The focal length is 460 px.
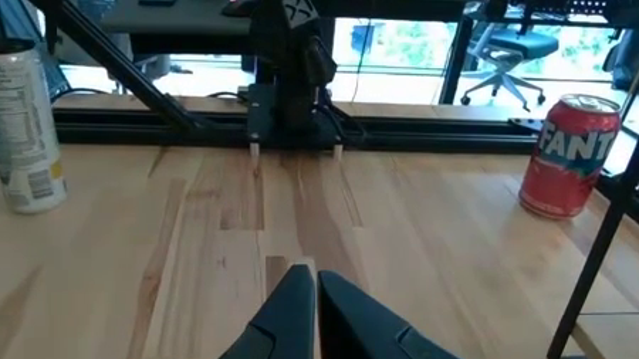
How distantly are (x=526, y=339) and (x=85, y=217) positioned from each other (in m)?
0.406

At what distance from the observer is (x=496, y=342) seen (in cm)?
35.4

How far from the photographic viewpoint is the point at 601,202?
1.856ft

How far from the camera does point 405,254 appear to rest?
43.9cm

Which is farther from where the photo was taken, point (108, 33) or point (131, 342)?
point (108, 33)

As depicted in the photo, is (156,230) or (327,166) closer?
(156,230)

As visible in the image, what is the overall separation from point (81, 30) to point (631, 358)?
0.573 m

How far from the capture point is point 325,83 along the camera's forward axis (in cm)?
57.5

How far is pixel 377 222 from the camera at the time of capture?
483 millimetres

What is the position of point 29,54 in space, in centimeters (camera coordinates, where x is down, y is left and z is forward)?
(-10.8, 25.0, 38.0)

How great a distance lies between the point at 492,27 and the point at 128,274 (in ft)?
11.387

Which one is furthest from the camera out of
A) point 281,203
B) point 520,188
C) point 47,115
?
point 520,188

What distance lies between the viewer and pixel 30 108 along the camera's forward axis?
1.277 ft

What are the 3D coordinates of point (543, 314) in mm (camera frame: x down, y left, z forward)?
(112, -183, 387)

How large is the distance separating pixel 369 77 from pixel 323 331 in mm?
3671

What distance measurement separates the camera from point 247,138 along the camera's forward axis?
1.900 ft

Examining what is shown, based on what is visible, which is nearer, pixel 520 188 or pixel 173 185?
pixel 173 185

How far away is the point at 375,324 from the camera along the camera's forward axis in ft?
0.244

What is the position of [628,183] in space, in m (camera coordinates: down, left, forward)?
(0.003, -0.177, 0.279)

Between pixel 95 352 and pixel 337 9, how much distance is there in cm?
84.1

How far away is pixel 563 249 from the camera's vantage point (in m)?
0.472

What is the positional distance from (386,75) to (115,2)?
9.303 feet

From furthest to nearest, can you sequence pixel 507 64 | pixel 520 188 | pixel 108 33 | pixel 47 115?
pixel 507 64, pixel 108 33, pixel 520 188, pixel 47 115
